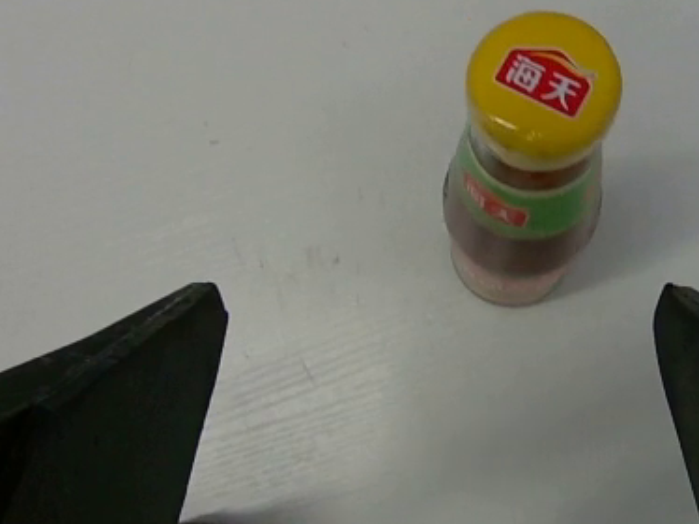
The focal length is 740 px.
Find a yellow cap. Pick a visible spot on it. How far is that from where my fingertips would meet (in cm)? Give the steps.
Where the fingertips would meet: pixel (435, 301), depth: about 14.9 cm
Yellow cap: pixel (542, 73), depth: about 14.9 cm
Forward = object depth - fingertip depth = 14.9 - 14.9 = 0.0 cm
Right of the fingertips: about 2.2 cm
Down from the fingertips: about -4.6 cm
Total distance = sqrt(forward^2 + right^2 + down^2) = sqrt(0.0^2 + 2.2^2 + (-4.6)^2) = 5.1 cm
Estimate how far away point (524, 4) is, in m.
0.363
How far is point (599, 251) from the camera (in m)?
0.329
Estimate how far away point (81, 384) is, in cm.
9.4
